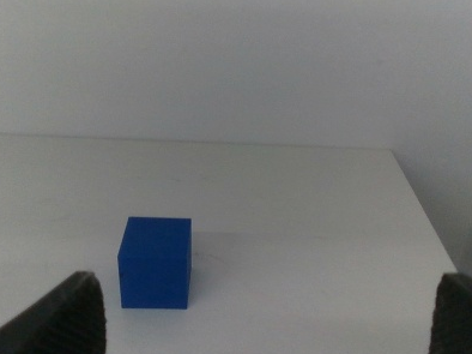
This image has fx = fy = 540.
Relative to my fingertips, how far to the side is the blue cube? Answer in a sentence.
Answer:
Centering the tool tip on the blue cube calls for a sideways translation of 7.1 cm to the left.
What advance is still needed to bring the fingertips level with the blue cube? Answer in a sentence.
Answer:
The along-axis distance from the fingertips to the blue cube works out to 24.7 cm.
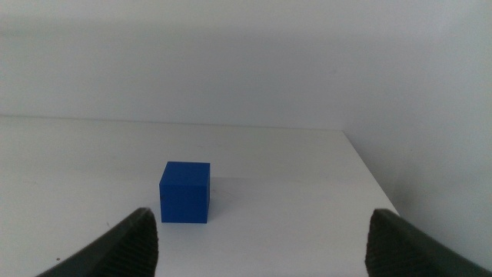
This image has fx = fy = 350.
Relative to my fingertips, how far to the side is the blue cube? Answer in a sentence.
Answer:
Centering the tool tip on the blue cube calls for a sideways translation of 7.1 cm to the left.
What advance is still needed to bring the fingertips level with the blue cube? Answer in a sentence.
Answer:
The along-axis distance from the fingertips to the blue cube works out to 23.7 cm.
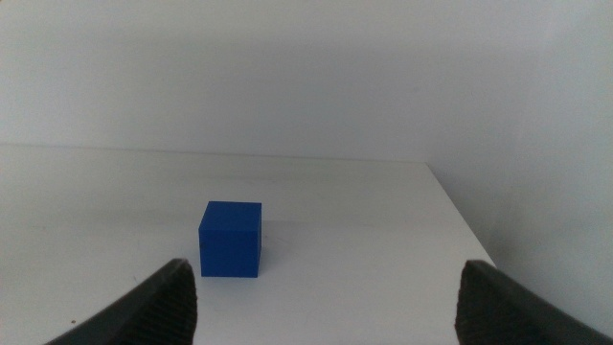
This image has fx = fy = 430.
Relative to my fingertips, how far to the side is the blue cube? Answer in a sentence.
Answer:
Centering the tool tip on the blue cube calls for a sideways translation of 7.1 cm to the left.
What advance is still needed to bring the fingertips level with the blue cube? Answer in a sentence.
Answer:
The along-axis distance from the fingertips to the blue cube works out to 23.7 cm.
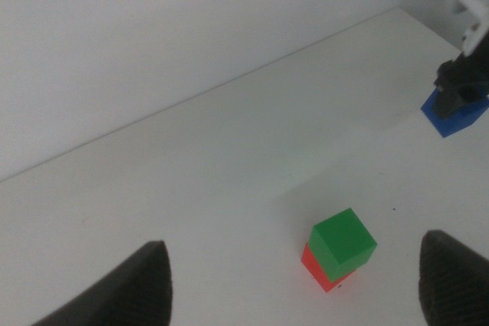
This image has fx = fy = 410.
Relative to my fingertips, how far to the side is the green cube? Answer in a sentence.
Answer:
Centering the tool tip on the green cube calls for a sideways translation of 5.5 cm to the right.
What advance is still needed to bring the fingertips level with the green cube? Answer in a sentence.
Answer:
The along-axis distance from the fingertips to the green cube works out to 26.0 cm.
